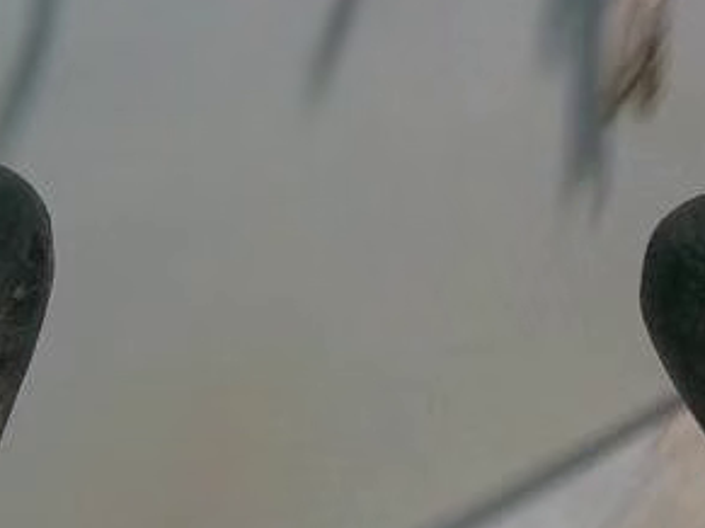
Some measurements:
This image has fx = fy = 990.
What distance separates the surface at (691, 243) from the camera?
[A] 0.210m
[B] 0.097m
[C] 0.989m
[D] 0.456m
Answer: [B] 0.097m
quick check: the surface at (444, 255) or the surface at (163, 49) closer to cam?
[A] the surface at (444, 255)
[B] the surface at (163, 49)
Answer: [B] the surface at (163, 49)
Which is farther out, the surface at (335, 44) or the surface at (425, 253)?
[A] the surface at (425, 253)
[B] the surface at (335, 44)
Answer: [A] the surface at (425, 253)
